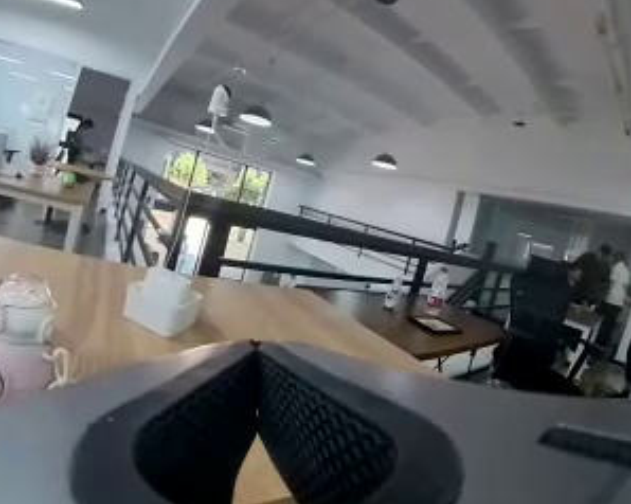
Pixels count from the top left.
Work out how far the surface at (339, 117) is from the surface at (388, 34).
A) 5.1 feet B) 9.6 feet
B)
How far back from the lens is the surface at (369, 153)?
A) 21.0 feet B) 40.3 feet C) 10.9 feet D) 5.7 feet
A)
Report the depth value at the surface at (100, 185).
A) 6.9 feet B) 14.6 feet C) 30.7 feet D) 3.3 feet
B)
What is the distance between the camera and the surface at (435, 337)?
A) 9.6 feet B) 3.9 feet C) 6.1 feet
B)
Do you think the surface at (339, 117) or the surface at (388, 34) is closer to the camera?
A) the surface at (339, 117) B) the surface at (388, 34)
B)
